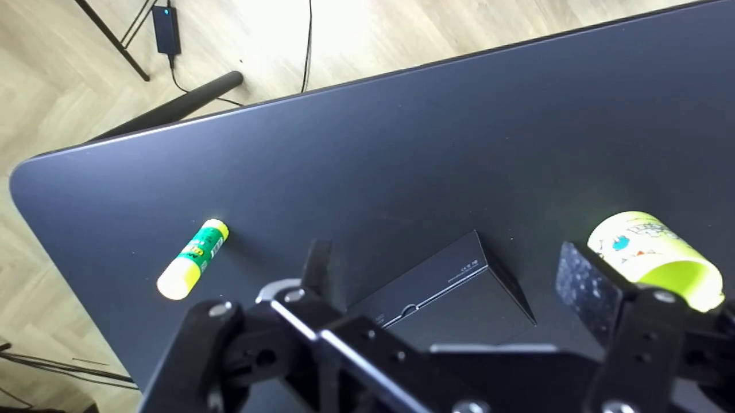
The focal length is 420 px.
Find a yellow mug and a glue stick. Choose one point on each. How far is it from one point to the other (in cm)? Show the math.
Yellow mug: pixel (636, 244), depth ≈ 42.7 cm
Glue stick: pixel (177, 280), depth ≈ 40.7 cm
Difference across the image ≈ 45.7 cm
Depth difference = 42.7 - 40.7 = 2.0 cm
Distance = √(difference across the image² + depth difference²) = √(45.7² + 2.0²) = 45.7 cm
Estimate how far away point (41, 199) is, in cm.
50.5
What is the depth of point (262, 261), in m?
0.53
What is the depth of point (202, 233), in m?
0.48
